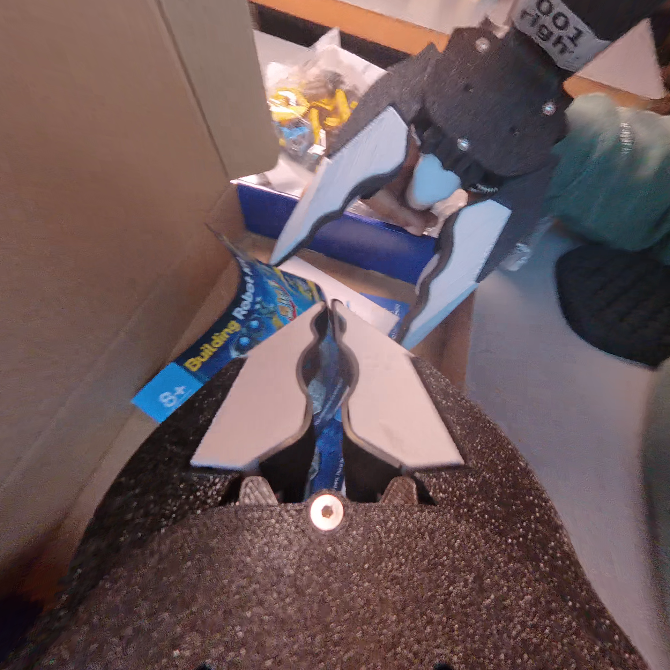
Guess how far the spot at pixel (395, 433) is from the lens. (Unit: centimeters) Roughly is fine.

Approximately 7 cm.

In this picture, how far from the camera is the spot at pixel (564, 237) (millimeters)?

Approximately 334 mm.

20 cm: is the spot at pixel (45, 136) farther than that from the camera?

No.

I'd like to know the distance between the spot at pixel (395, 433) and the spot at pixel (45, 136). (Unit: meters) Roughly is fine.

Approximately 0.19 m.

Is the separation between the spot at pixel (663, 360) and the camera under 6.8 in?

No.

